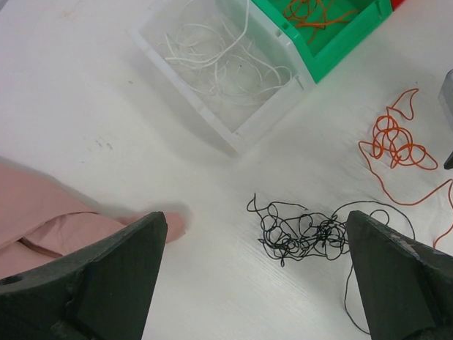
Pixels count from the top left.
The pink cloth located at (18, 223) lies roughly 371 millimeters from the fingertips.
